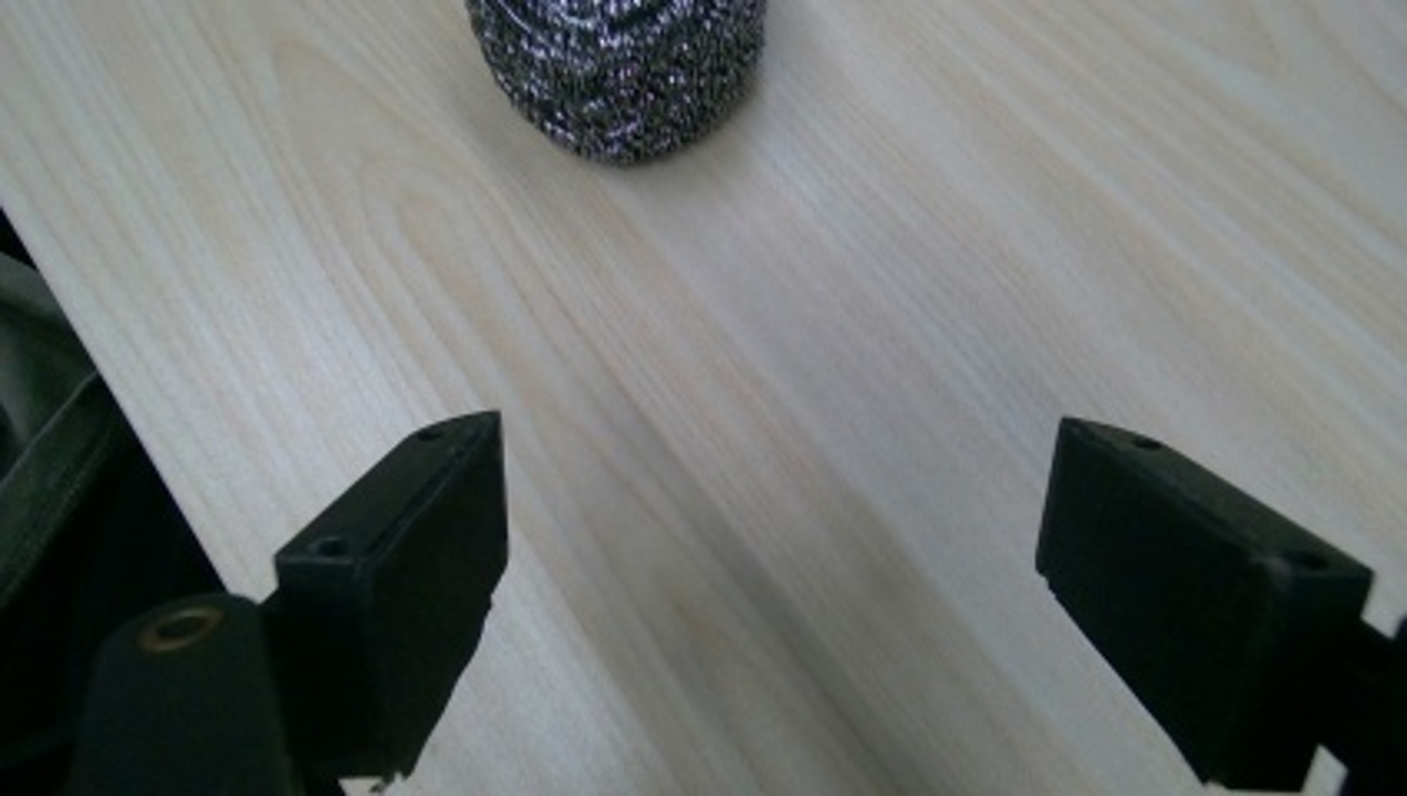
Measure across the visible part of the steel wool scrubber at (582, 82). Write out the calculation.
Physical size ≈ 4.8 cm
Endpoints: (496, 82), (744, 82)
Size in pixels = 744 - 496 = 248 px
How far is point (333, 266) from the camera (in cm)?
15.1
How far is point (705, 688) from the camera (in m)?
0.13
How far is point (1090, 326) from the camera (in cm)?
14.3
